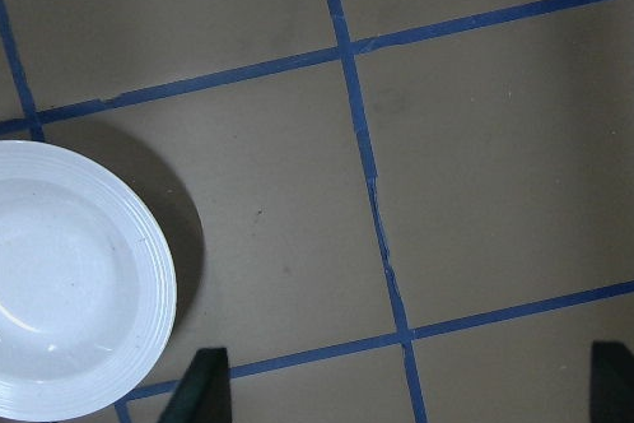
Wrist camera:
How far sideways must you move the gripper to be aligned with the plate at <63, 274>? In cm, please. No need to be exact. Best guess: 25 centimetres left.
Along the gripper's pointing direction, would the plate at <63, 274> lie beyond a 13 centimetres advance? Yes
